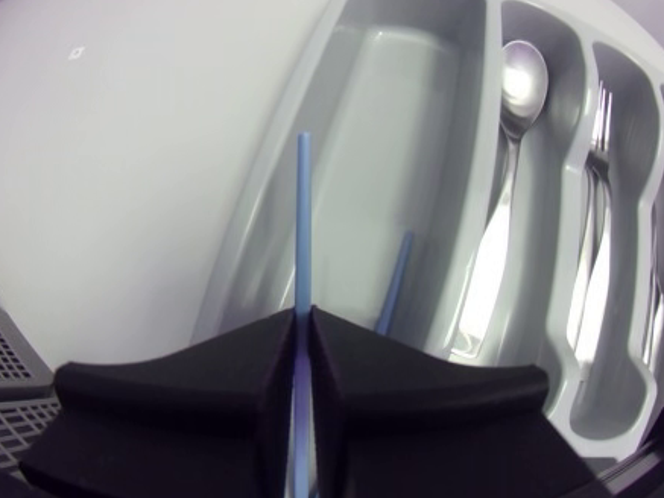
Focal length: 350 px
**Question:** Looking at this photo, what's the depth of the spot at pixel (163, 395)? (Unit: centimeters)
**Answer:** 3.9 centimeters

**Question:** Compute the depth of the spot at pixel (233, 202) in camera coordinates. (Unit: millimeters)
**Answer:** 184 millimeters

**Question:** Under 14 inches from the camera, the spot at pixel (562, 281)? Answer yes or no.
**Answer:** yes

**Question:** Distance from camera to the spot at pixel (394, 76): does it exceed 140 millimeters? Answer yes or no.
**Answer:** yes

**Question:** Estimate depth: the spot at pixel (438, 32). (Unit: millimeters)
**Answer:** 192 millimeters

